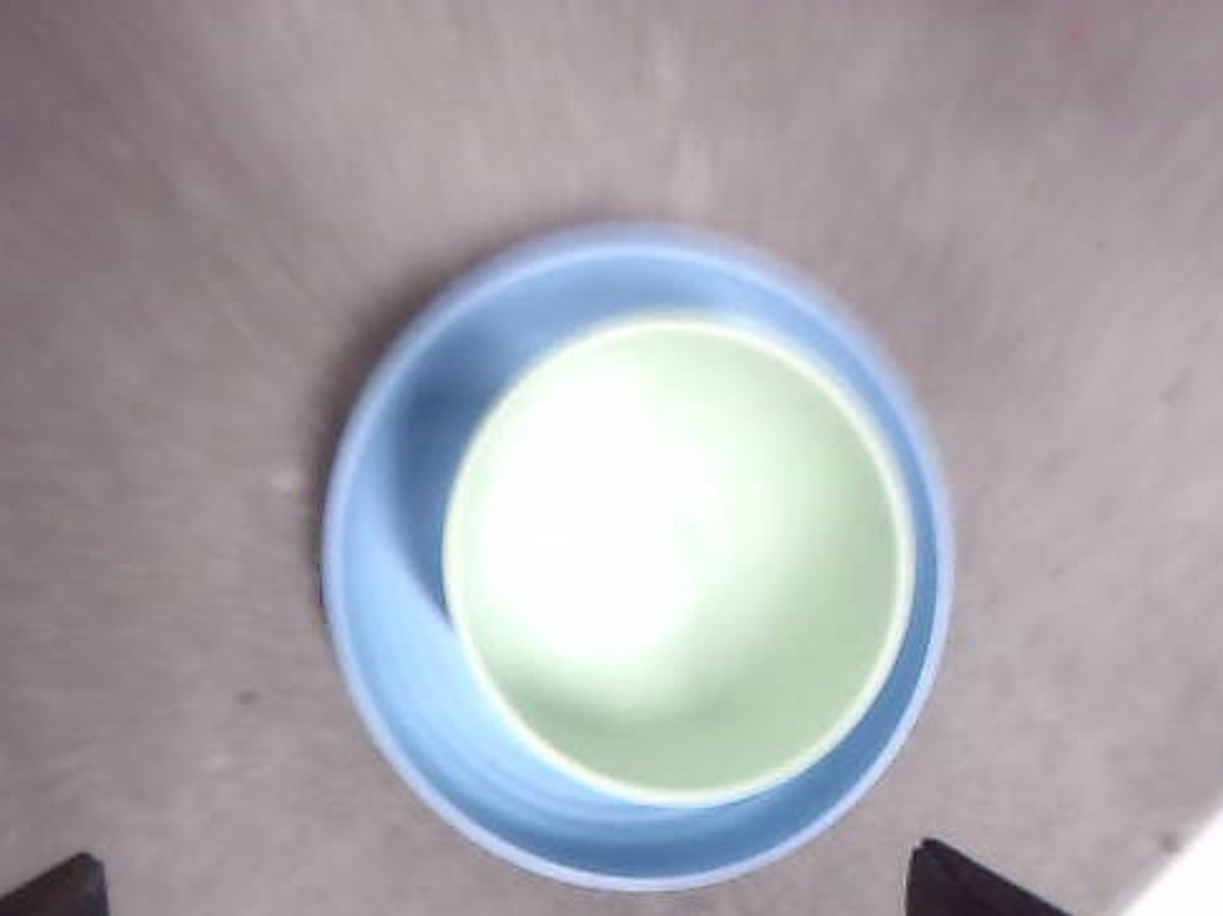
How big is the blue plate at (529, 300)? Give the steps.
Actual size ≈ 20.5 cm
Edge pixels: (407, 329), (866, 788)
Size in the image = √((866 − 407)² + (788 − 329)²) = 649 px
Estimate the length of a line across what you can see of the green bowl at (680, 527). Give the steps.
Actual size ≈ 13.9 cm
Edge pixels: (509, 388), (849, 728)
Size in the image = √((849 − 509)² + (728 − 388)²) = 481 px
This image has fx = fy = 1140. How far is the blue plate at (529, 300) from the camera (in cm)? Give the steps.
Depth = focal length × actual size ÷ size in the image = 1140 × 20.5 ÷ 649 = 36.0 cm
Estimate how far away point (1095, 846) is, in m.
0.411
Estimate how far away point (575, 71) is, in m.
0.380
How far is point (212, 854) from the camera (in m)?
0.354
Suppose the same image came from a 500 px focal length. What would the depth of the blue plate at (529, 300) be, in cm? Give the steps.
Depth = focal length × actual size ÷ size in the image = 500 × 20.5 ÷ 649 = 15.8 cm
